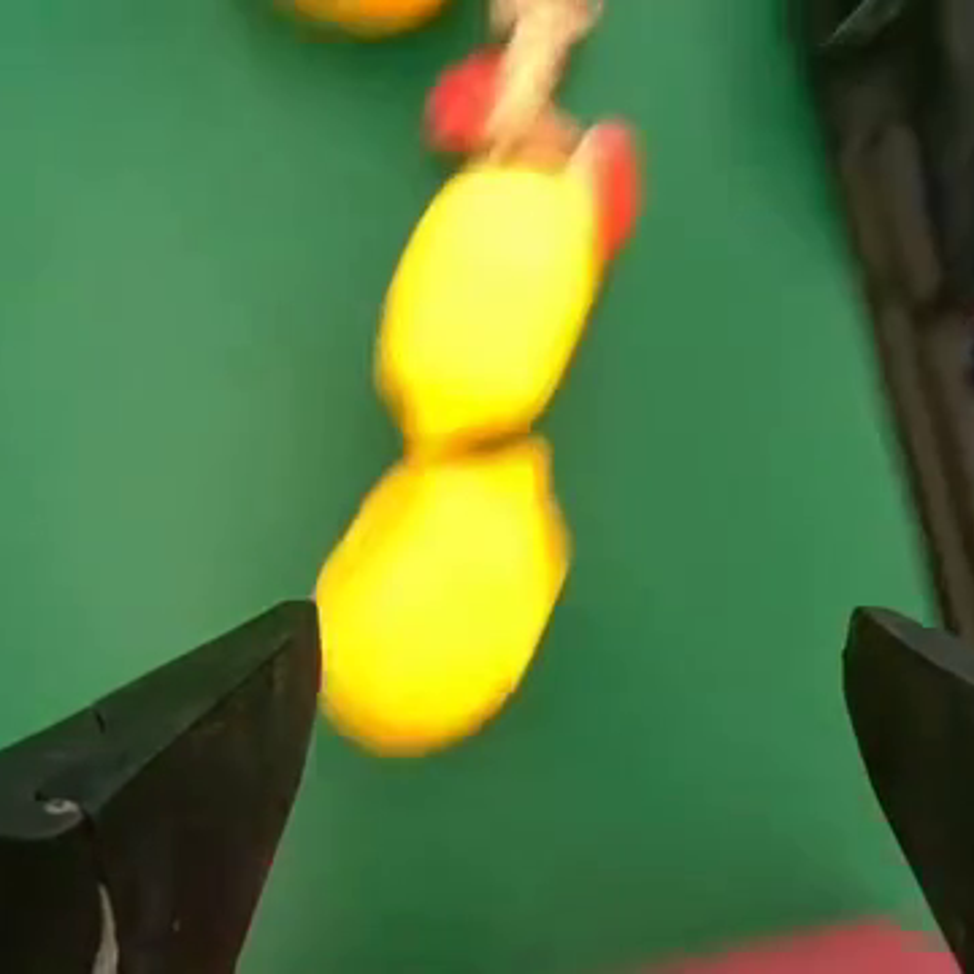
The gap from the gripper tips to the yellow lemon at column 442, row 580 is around 2.8 inches.
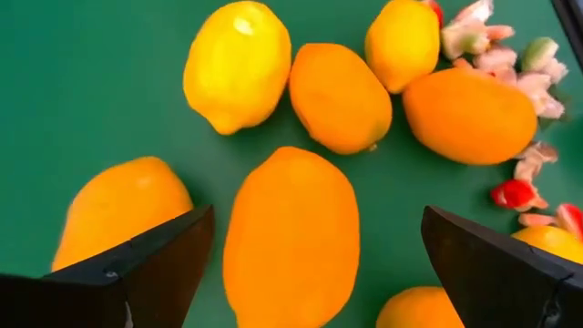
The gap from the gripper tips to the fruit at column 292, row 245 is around 1.2 inches.
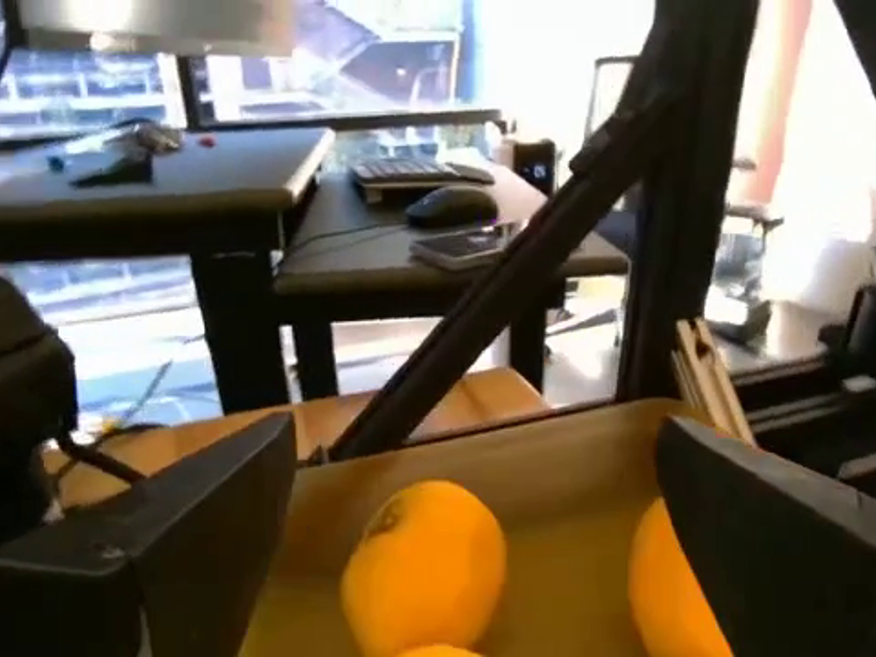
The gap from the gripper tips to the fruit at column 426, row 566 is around 5.7 inches.
